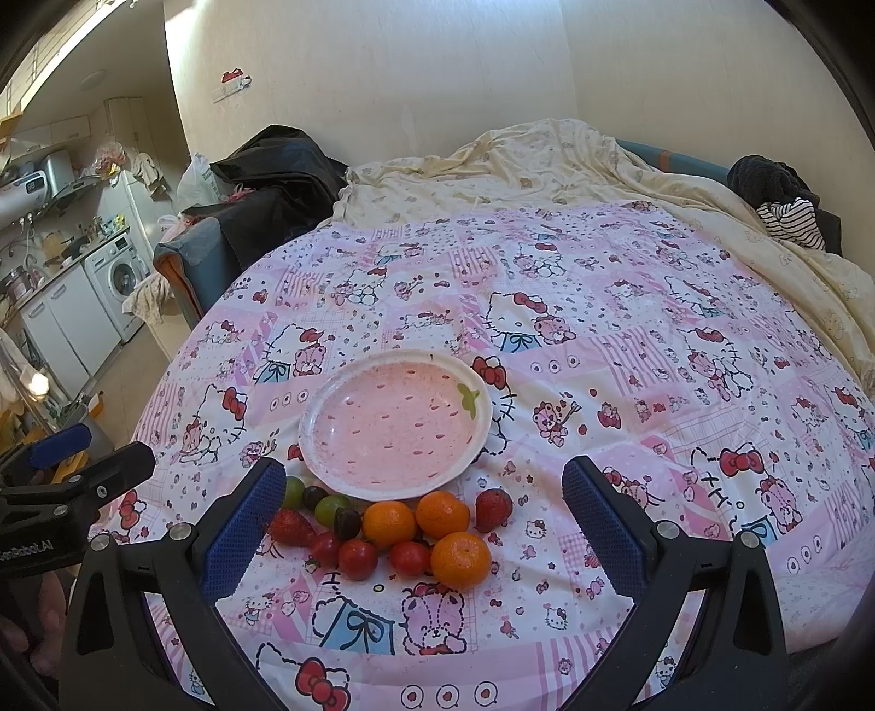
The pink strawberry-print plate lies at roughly 30.6 centimetres from the camera.
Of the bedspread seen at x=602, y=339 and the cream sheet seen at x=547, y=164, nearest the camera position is the bedspread.
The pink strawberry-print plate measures 19.7 centimetres across.
